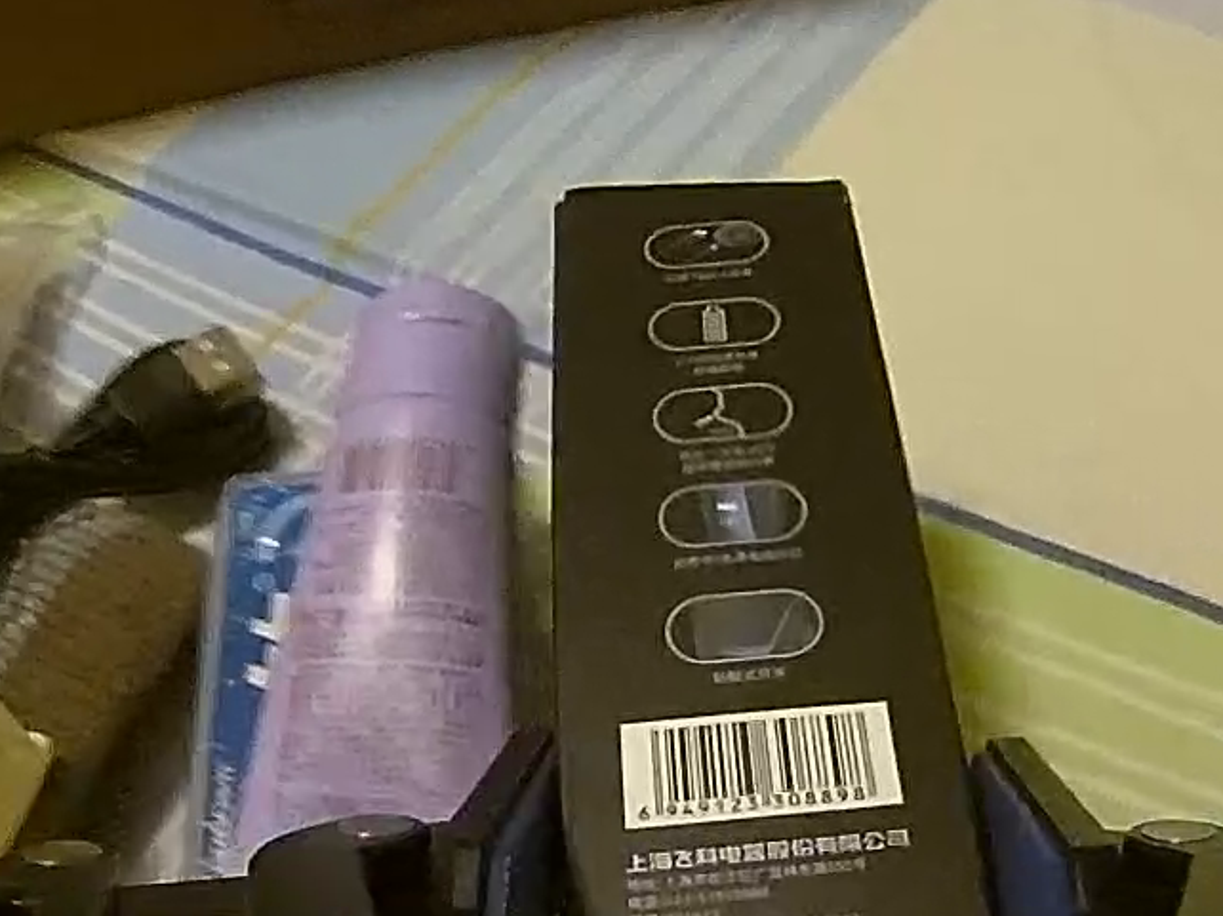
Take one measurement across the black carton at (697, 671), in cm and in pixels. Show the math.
Actual size ~ 3.8 cm
Edges: (556, 676), (943, 664)
Apparent size = sqrt((943 - 556)**2 + (676 - 664)**2) = 387 px
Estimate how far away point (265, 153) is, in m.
0.329
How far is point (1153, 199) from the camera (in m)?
0.311
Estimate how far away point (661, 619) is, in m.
0.138
